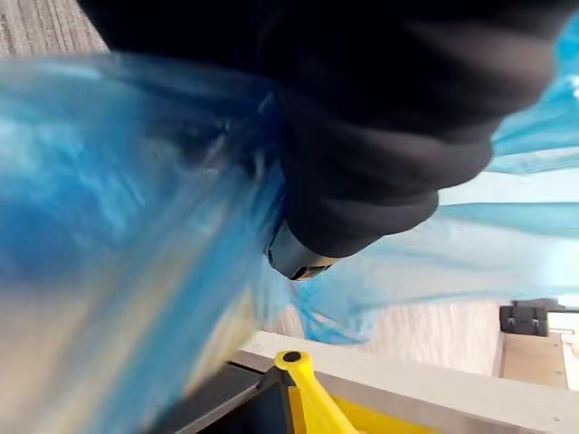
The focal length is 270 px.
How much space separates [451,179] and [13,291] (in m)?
0.16

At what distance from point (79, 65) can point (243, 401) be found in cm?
16.2

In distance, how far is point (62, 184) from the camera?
130 millimetres

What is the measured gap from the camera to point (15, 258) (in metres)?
0.11

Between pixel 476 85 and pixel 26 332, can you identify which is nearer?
pixel 476 85

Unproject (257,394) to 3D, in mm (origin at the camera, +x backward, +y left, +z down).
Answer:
(-107, 15, 66)

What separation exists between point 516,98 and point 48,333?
0.673 ft

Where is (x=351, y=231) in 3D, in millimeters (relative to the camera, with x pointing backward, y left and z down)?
(-99, -20, 2)

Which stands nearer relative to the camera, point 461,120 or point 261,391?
point 461,120

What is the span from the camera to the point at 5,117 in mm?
120

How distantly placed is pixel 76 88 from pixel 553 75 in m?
0.17

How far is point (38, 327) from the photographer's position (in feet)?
0.41

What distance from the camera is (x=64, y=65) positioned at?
0.12 m

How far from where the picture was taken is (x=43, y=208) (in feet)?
0.37

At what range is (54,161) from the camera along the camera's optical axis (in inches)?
5.12

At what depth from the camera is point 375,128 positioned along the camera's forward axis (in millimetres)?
72

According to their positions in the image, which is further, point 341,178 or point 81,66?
point 81,66
